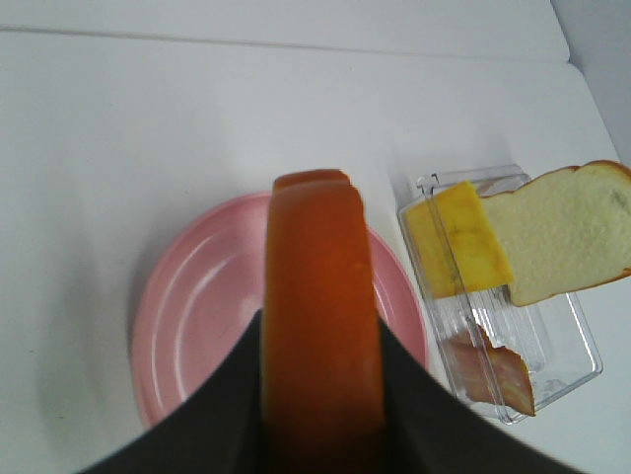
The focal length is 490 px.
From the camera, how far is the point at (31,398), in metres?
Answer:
0.260 m
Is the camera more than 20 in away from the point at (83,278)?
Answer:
No
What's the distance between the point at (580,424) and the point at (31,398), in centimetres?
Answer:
46.6 cm
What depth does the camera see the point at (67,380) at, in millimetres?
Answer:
270 mm
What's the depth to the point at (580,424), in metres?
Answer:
0.469 m
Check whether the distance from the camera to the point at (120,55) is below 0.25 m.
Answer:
No
